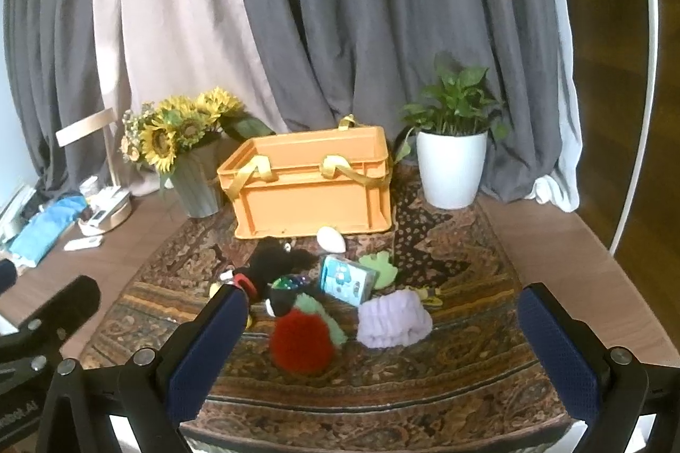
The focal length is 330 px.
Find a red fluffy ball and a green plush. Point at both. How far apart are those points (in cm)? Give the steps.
Red fluffy ball: at (299, 343), depth ≈ 31.6 cm
Green plush: at (379, 261), depth ≈ 45.2 cm
Offset across the image ≈ 10.6 cm
Depth offset = 45.2 - 31.6 = 13.6 cm
Straight-line distance = sqrt(offset across the image^2 + depth offset^2) = sqrt(10.6^2 + 13.6^2) = 17.2 cm
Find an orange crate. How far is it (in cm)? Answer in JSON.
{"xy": [287, 185], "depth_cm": 52.6}
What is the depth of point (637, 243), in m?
0.393
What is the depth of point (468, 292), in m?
0.429
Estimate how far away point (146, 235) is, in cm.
59.2
